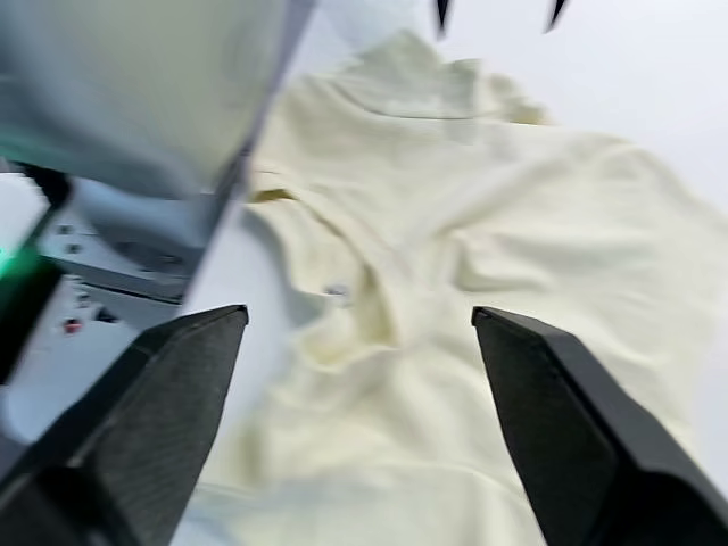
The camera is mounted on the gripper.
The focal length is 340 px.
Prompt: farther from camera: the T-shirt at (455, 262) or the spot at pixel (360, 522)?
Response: The T-shirt at (455, 262).

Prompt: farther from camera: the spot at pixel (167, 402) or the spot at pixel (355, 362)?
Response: The spot at pixel (355, 362).

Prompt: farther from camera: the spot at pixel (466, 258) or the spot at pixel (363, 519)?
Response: The spot at pixel (466, 258).

